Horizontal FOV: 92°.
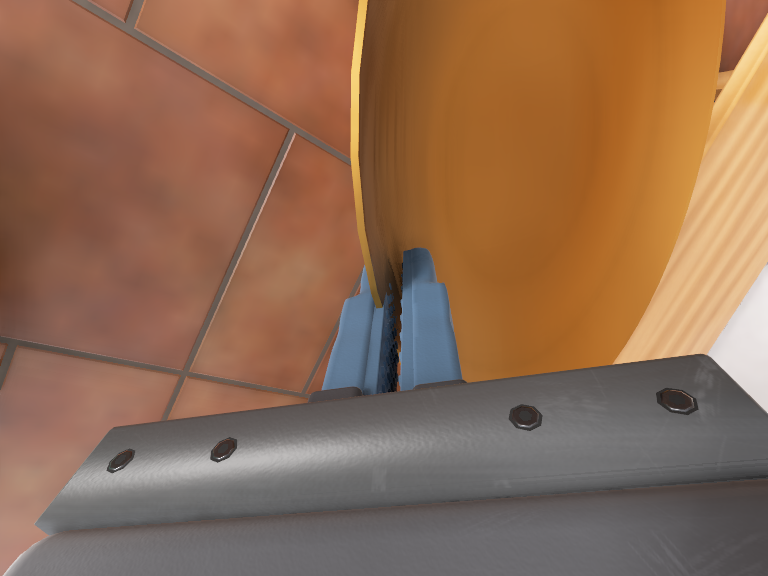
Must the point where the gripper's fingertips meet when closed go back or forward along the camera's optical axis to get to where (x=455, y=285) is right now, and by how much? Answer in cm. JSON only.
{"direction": "forward", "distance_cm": 3.8}

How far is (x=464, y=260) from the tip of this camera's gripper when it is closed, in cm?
5.9

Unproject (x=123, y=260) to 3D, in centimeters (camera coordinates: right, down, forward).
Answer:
(-25.2, -2.7, 36.1)

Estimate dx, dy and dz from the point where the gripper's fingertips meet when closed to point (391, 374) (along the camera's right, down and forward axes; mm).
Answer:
(-5, 31, -47)

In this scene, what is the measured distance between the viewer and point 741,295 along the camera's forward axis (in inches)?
20.60

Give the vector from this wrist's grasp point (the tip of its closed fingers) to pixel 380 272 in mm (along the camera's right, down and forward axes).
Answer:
(-8, 1, -33)

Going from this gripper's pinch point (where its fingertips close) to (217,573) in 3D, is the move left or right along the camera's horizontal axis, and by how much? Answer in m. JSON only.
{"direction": "left", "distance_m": 0.028}

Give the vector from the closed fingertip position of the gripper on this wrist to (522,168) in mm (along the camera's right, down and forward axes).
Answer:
(71, -62, 59)

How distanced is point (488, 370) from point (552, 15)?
19.1 centimetres

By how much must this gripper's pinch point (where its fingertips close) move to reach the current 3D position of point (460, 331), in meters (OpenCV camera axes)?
(0.032, 0.029, 0.039)

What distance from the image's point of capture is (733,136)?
15.07 inches

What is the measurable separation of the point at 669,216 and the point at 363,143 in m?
0.281

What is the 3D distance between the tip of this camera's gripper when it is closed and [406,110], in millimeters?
62

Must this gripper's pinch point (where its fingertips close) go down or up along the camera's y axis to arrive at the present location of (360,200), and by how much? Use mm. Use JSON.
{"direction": "up", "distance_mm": 18}

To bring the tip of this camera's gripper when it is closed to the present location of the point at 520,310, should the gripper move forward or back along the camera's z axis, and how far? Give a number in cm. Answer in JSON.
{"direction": "forward", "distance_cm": 8.3}

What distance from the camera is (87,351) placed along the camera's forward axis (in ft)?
1.230

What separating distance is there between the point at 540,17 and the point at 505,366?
0.186 m

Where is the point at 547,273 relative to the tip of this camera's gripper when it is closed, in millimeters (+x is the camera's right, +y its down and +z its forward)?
(104, -4, 100)

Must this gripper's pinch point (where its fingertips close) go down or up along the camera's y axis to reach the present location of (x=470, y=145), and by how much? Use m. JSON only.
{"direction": "up", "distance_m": 0.063}

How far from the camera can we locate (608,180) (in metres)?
0.266
